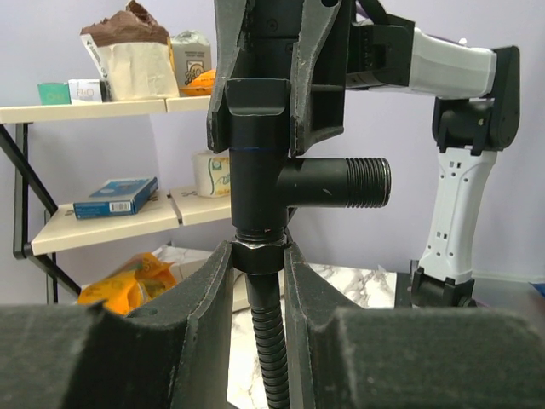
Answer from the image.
The depth of the threaded side port near (370, 175) is twelve centimetres.
The z-distance from the camera to the blue box near (122, 196) is sixty-six centimetres.
Measured point to point, the blue box near (122, 196) and the threaded side port near (370, 175) are sixty-three centimetres apart.
